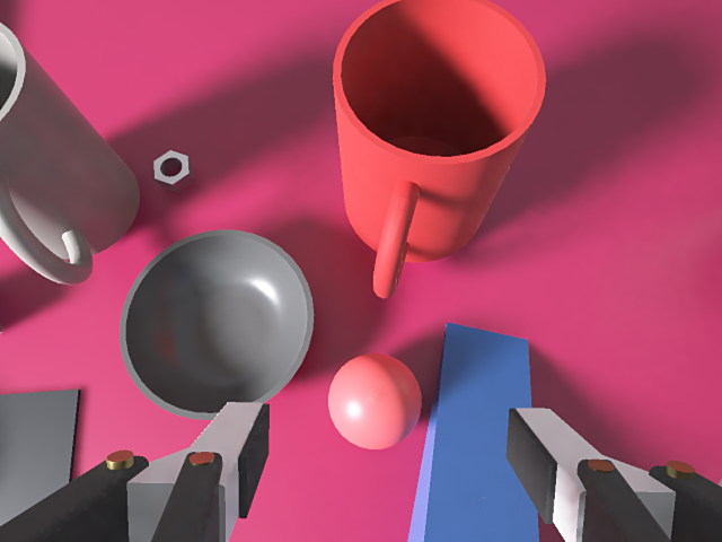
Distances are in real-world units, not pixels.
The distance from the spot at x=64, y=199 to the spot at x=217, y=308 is 9 cm.
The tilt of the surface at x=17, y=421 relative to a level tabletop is 0°.
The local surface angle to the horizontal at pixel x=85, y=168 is 90°.
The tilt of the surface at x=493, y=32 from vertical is 0°.
